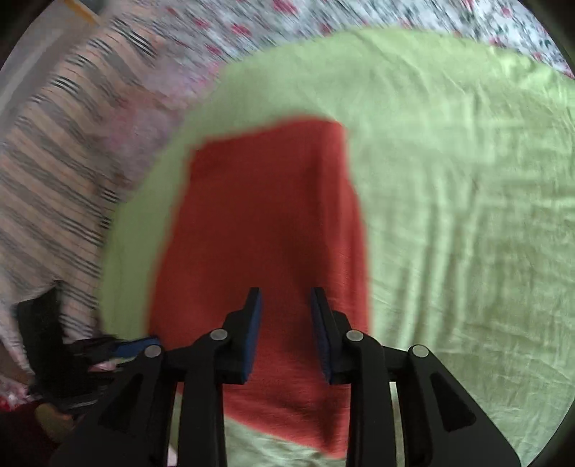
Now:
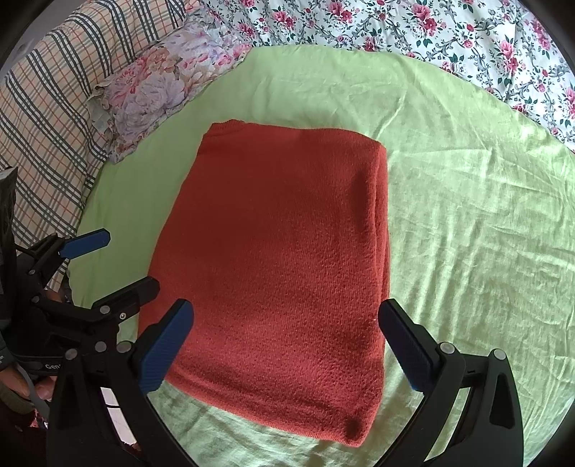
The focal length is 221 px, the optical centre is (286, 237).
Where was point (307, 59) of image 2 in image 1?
[272, 62]
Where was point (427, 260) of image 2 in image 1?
[417, 235]
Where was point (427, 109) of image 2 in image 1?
[393, 74]
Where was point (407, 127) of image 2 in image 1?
[375, 99]
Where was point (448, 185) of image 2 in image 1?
[431, 146]
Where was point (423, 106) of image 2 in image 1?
[388, 71]
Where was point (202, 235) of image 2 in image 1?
[191, 253]
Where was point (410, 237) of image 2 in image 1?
[394, 214]
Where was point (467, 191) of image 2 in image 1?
[455, 147]
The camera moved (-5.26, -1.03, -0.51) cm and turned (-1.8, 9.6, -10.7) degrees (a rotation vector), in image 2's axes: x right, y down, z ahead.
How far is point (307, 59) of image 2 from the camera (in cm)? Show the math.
Same point in image 1: (272, 62)
Lens distortion: too large to triangulate
Estimated depth ≈ 29.8 cm
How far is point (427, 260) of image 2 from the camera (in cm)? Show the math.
Same point in image 1: (417, 235)
Lens distortion: too large to triangulate
Estimated depth ≈ 16.8 cm
